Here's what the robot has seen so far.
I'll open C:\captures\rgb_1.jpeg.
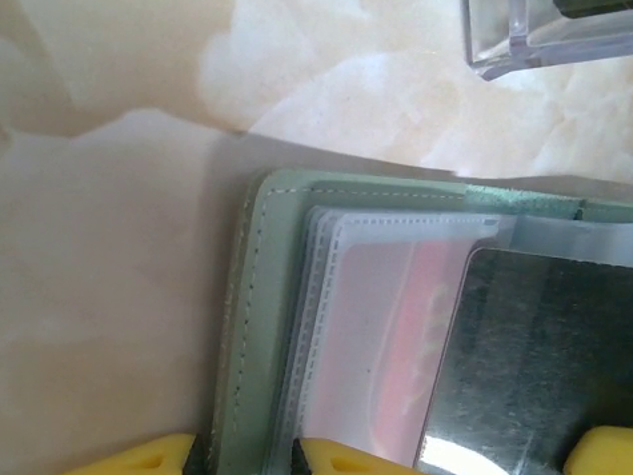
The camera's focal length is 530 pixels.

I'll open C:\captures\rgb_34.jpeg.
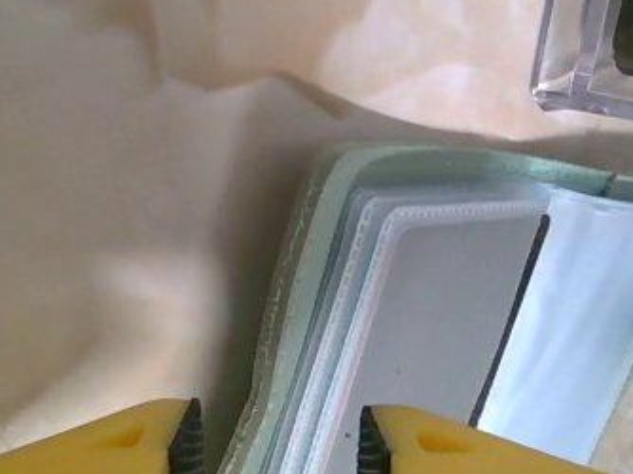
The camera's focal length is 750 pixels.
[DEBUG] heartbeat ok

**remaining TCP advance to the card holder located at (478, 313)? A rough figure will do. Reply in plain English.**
Approx. 4 cm.

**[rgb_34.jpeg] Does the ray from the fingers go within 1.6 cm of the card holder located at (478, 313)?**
no

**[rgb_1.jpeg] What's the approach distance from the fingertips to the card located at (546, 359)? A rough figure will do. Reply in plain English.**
Estimated 3 cm.

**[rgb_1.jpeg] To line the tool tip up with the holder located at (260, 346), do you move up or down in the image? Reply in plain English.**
Direction: up.

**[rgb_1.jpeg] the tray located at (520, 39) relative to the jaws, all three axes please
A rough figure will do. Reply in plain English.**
Travel 5 cm right, 7 cm up and 4 cm forward.

